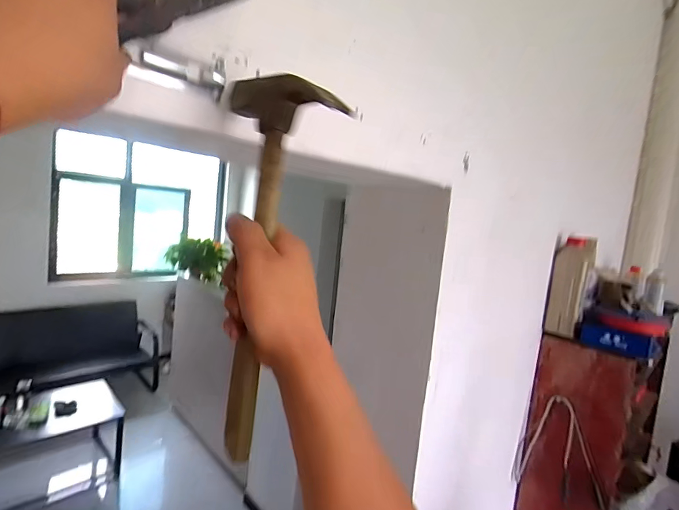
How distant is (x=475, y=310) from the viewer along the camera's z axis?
56.53 inches

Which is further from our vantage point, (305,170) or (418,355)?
(305,170)

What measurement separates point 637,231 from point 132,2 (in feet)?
7.903

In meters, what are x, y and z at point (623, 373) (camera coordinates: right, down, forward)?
(0.761, 0.318, 1.024)

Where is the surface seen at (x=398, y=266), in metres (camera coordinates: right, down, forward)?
(0.121, 0.023, 0.783)

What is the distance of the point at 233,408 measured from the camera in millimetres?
324

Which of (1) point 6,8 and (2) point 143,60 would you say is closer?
(1) point 6,8

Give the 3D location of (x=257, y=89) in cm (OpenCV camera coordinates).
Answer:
(-6.9, -13.9, 31.7)

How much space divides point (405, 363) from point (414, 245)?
234 millimetres

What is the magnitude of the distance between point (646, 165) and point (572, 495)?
6.226ft

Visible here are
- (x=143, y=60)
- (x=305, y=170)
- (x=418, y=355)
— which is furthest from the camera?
(x=305, y=170)

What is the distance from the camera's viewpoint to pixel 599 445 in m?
1.063

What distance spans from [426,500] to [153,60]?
171.5 cm

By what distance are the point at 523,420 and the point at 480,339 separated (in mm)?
294

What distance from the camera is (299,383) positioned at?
0.270m

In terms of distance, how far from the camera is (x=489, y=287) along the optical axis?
4.520 feet

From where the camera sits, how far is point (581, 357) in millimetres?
1100

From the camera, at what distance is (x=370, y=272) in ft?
2.743

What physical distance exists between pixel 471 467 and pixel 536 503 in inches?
8.56

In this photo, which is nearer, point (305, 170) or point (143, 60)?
point (143, 60)

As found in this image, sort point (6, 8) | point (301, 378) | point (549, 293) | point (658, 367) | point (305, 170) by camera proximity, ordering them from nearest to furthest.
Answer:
point (6, 8), point (301, 378), point (305, 170), point (549, 293), point (658, 367)

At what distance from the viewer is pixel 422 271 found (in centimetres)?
73.6

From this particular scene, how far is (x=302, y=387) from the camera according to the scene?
0.270m
